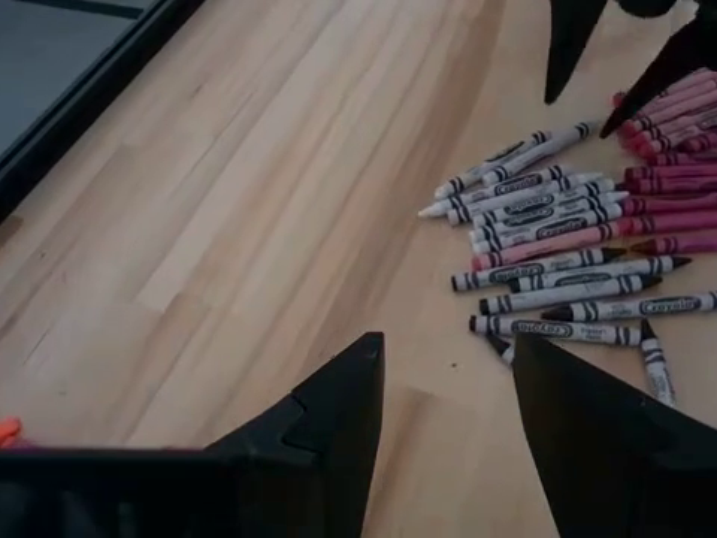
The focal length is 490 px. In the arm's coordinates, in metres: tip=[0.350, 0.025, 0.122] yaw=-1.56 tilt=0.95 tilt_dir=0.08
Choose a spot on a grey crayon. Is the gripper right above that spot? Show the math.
Grey crayon: at (468, 281)
Where the gripper would land: (462, 473)
Error right in the image ≈ 0.009 m
Error up in the image ≈ 0.092 m
Image right, in the arm's axes = (cos(yaw), sin(yaw)) = (cos(-1.56), sin(-1.56)) = (0.011, -1.000)
Image up, in the arm's axes = (-sin(yaw), cos(yaw)) = (1.000, 0.011)
Move = error right · image right + error up · image up = 0.009 · (0.011, -1.000) + 0.092 · (1.000, 0.011) = (0.092, -0.008) m
New position = tip + move = (0.350, 0.025) + (0.092, -0.008) = (0.442, 0.017) m
Distance to move = √(0.092² + (-0.008)²) = 0.092 m
Lined up (within 0.02 m)? 0.092 ≥ 0.02, so no
